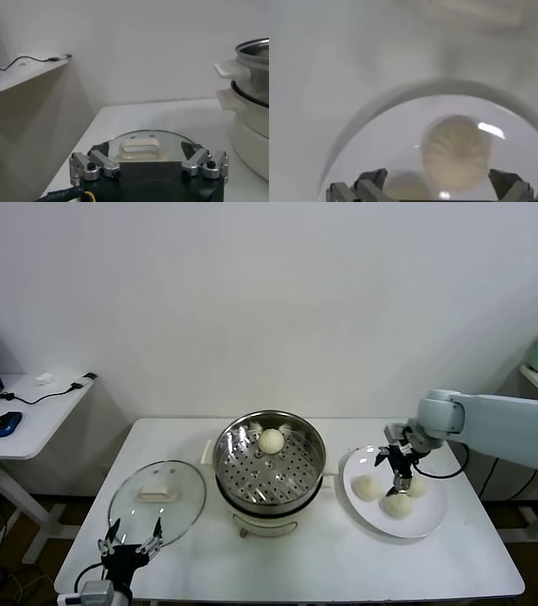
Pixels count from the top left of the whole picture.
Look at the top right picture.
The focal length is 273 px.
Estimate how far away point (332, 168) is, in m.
0.315
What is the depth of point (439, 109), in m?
0.329
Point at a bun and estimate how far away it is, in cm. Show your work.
Position in the image: (456, 149)
Endpoints: (452, 192), (457, 115)
Size in pixels = sqrt((457 - 452)^2 + (192 - 115)^2) = 77 px
Physical size: about 9.6 cm
Depth = focal length * physical size / size in pixels = 273 * 9.6 / 77 = 34.0 cm
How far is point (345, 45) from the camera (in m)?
0.350
